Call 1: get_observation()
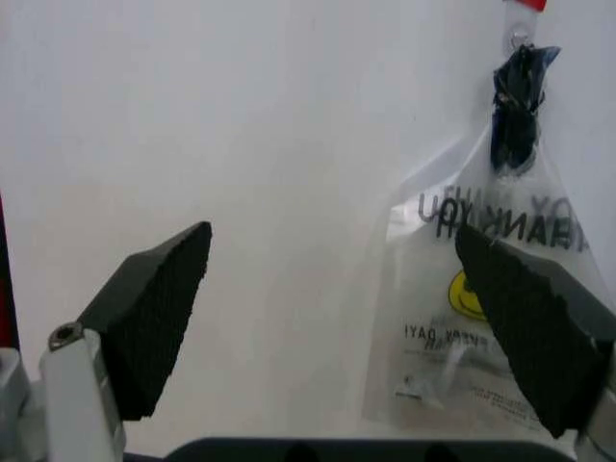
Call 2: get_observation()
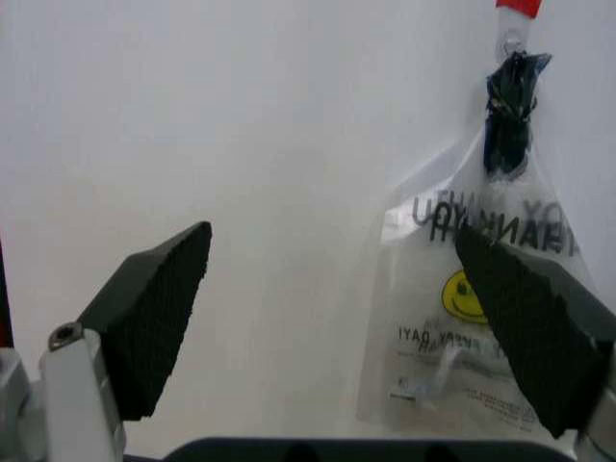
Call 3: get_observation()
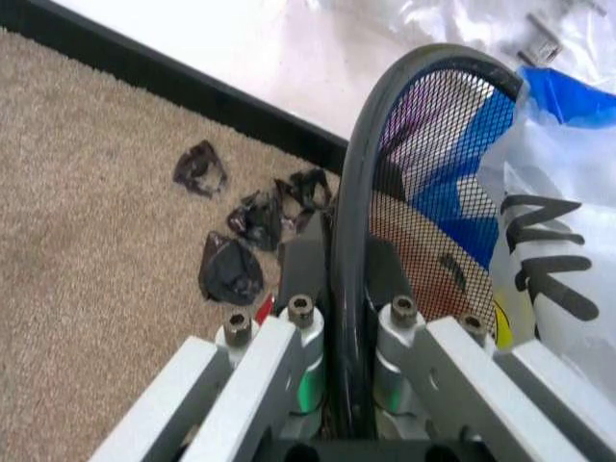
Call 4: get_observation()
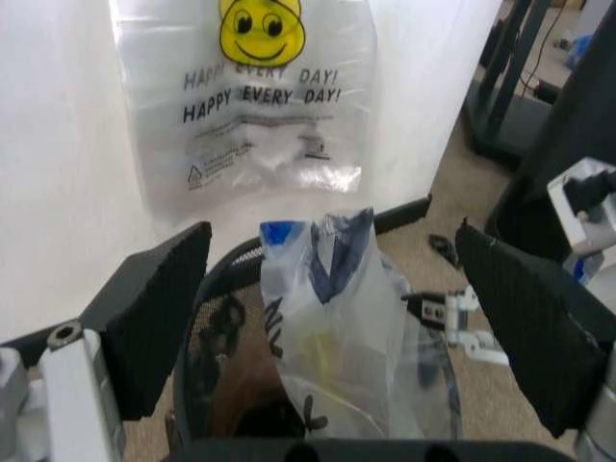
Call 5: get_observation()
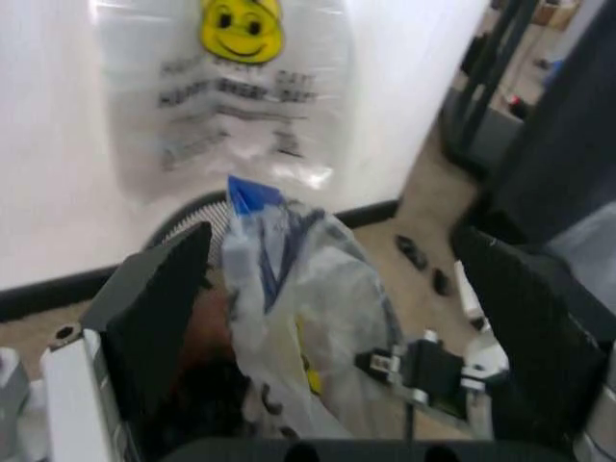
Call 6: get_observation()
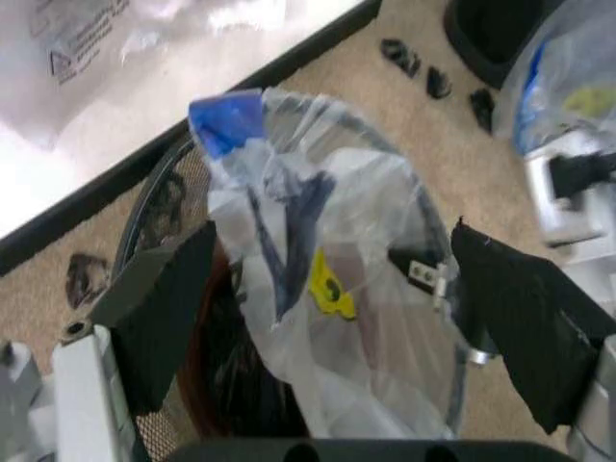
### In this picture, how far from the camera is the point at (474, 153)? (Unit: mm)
650 mm

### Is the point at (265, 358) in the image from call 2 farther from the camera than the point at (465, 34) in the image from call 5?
No

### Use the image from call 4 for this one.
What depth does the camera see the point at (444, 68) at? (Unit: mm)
600 mm

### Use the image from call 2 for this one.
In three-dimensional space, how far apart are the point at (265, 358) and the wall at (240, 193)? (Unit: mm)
213 mm

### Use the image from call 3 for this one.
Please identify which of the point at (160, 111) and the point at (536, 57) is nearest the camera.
The point at (536, 57)

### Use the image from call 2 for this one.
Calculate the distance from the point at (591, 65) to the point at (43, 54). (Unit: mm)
789 mm

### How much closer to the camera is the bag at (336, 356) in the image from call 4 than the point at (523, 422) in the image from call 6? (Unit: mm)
259 mm

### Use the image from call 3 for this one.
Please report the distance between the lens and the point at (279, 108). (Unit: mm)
422 mm

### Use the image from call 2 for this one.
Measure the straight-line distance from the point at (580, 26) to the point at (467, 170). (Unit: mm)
209 mm

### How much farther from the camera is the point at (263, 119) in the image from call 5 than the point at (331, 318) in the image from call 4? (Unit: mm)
205 mm

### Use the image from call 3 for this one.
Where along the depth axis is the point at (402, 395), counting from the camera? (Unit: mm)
90 mm

